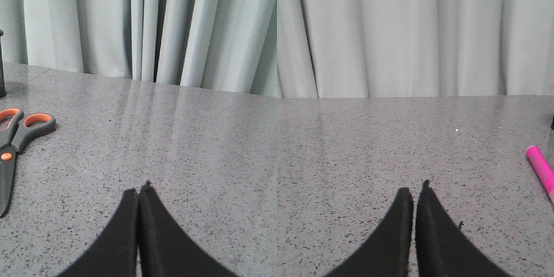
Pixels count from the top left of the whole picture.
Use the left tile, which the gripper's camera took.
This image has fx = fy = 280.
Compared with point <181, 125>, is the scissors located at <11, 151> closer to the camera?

yes

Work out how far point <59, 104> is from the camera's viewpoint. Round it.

45 cm

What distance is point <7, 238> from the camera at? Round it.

20 cm

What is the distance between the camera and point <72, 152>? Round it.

32 cm

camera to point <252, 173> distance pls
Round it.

32 cm

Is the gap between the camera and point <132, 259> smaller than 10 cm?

yes

